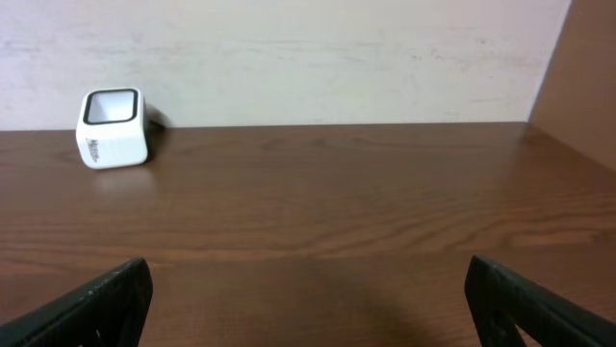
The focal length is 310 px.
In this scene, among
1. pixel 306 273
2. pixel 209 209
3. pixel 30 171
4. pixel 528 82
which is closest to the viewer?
pixel 306 273

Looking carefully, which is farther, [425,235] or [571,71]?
[571,71]

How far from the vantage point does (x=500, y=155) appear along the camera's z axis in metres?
0.53

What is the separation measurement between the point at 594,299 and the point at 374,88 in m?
0.44

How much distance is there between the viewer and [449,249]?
33.5 centimetres

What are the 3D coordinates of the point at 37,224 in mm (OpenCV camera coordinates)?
(-309, 60, 357)

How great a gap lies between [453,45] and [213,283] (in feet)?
1.85

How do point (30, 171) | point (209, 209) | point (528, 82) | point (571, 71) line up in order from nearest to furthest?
point (209, 209) → point (30, 171) → point (571, 71) → point (528, 82)

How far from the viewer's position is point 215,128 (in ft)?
1.95

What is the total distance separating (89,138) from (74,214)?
11.3 centimetres

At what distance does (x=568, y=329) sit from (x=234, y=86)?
1.877ft

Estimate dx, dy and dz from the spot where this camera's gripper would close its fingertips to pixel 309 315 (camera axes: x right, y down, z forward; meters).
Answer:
(0.004, 0.087, 0.169)

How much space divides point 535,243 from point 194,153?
0.48 metres

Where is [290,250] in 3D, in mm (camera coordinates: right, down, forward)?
(-16, 82, 330)

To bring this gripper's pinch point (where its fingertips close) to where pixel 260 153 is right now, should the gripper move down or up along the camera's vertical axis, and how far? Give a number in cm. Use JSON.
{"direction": "up", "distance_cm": 6.5}

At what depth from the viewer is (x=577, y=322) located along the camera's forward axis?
6.1 centimetres

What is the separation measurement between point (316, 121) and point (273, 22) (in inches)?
7.70

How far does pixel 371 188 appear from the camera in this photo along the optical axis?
1.423 feet

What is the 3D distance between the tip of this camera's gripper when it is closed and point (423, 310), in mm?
221

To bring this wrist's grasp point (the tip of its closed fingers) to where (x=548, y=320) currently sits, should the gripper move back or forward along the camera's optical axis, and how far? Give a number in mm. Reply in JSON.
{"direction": "back", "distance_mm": 29}

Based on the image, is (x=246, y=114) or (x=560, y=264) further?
(x=246, y=114)

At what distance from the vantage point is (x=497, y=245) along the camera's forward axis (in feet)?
1.12

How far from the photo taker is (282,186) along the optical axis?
1.423ft

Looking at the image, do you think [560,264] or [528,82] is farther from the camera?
[528,82]

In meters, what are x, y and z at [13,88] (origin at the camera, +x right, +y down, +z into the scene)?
(-0.506, -0.146, 0.537)

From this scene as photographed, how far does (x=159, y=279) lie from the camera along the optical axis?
0.960ft

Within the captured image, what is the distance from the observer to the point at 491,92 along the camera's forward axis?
0.62 metres
